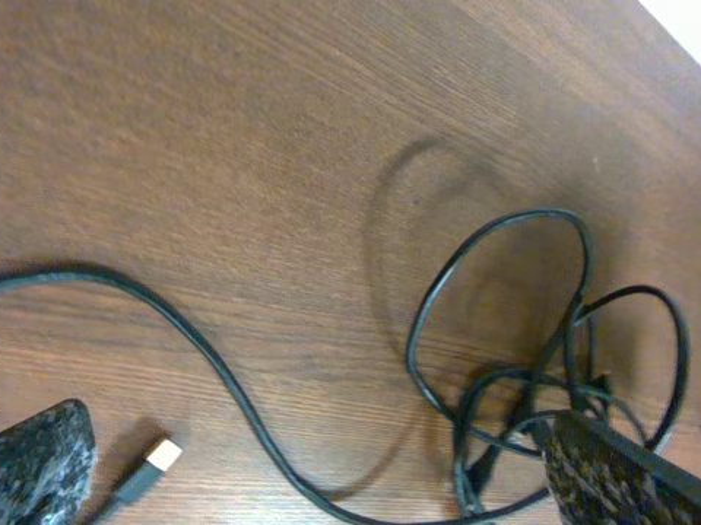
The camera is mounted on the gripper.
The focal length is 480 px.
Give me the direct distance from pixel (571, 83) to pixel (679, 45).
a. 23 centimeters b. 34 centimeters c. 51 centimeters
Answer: a.
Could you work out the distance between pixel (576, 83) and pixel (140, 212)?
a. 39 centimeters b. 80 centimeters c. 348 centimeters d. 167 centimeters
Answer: a.
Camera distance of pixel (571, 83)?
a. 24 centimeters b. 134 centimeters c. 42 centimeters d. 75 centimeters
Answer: c.
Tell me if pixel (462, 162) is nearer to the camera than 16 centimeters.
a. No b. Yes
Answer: a.
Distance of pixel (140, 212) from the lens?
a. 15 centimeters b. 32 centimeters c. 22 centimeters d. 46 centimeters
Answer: c.
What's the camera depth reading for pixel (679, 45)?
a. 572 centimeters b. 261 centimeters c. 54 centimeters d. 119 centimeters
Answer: c.
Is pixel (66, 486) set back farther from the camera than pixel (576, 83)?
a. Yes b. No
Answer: b.
